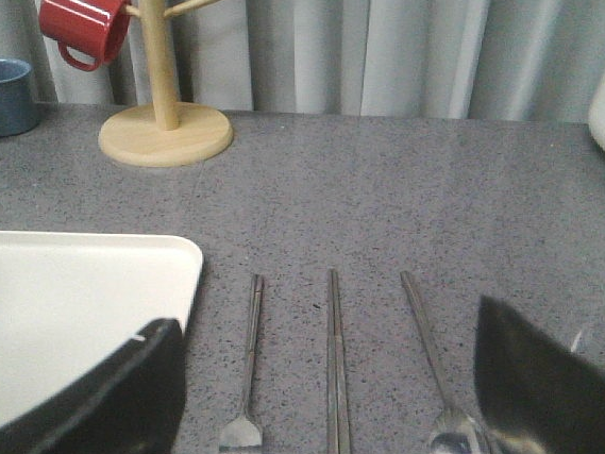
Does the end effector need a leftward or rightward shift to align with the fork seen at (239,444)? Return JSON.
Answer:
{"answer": "left"}
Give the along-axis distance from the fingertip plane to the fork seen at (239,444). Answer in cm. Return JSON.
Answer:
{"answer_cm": 13.3}
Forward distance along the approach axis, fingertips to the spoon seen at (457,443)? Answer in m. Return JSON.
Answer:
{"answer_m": 0.149}
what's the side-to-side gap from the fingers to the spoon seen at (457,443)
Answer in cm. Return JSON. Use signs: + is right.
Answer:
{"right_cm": 7.6}
